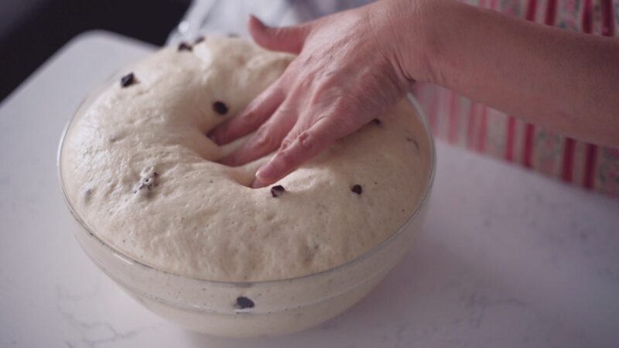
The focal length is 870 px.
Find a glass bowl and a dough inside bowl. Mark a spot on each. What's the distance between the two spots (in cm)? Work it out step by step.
Glass bowl: pixel (265, 296), depth ≈ 57.8 cm
Dough inside bowl: pixel (212, 200), depth ≈ 61.3 cm
Offset in the image plane ≈ 7.4 cm
Depth offset = 61.3 - 57.8 = 3.5 cm
Distance = sqrt(offset in the image plane^2 + depth offset^2) = sqrt(7.4^2 + 3.5^2) = 8.2 cm
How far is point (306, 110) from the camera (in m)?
0.668
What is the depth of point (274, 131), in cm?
68.4
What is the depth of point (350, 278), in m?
0.594
